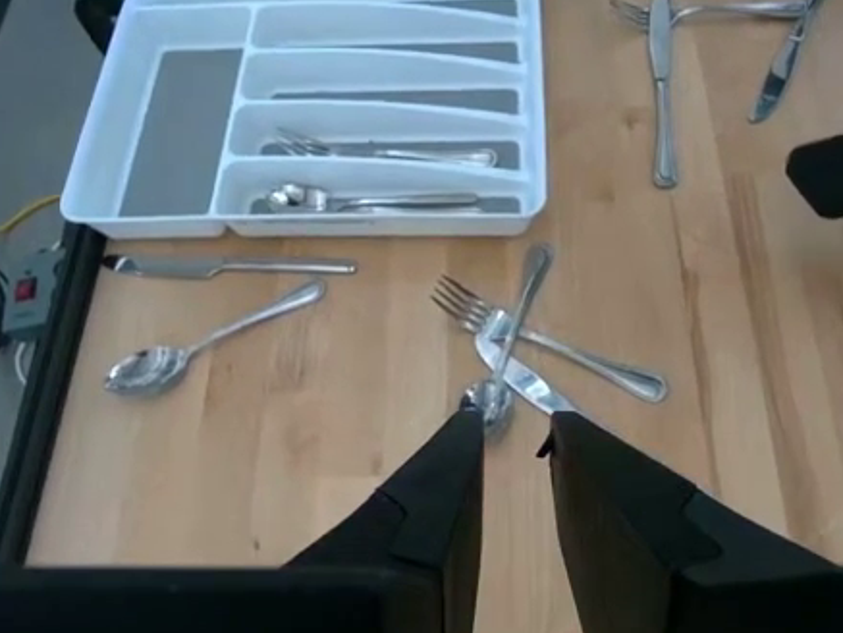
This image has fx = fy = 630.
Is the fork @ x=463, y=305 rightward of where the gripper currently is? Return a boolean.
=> false
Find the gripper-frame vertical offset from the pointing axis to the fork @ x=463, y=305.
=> The up/down move of the end effector in its own frame that lines it up with the fork @ x=463, y=305 is 0.094 meters down.
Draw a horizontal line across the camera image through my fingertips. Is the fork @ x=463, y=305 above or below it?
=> The fork @ x=463, y=305 appears above the fingertips in the camera image.
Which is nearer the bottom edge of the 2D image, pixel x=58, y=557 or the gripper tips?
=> Pixel x=58, y=557 is closer to the bottom edge than the gripper tips.
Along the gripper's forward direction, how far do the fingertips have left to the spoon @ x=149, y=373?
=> The spoon @ x=149, y=373: 0.336 meters.
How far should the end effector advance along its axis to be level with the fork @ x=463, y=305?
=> Around 0.377 meters to go.
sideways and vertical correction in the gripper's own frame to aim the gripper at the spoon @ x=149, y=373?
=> Go 0.252 meters to the left and 0.135 meters down.
